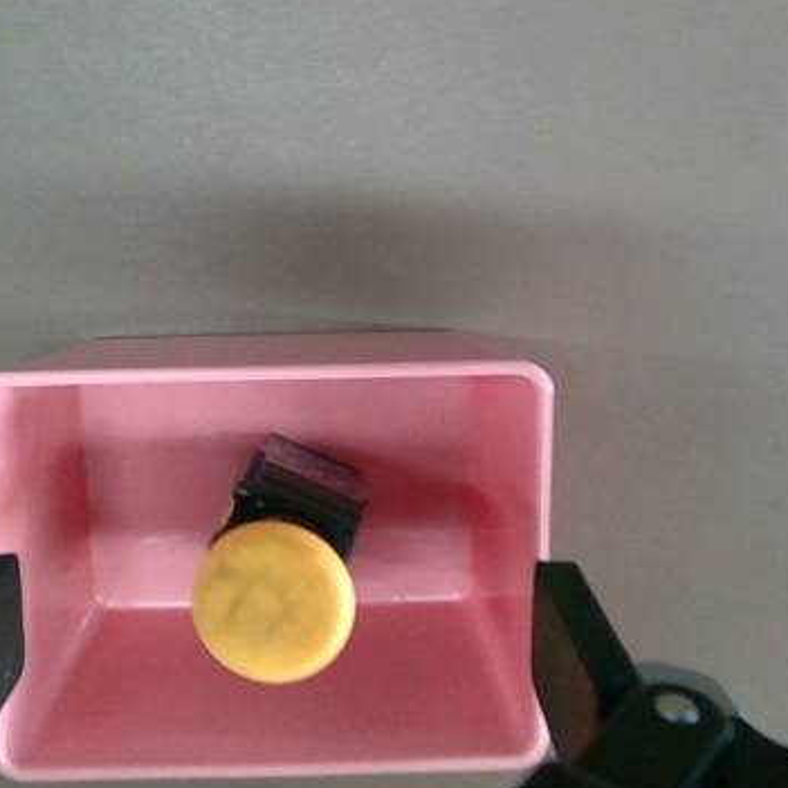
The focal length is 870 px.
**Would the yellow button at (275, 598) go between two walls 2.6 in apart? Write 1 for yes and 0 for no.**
1

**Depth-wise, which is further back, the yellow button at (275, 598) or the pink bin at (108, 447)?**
the pink bin

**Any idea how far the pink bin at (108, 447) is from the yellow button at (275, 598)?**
4.0 in

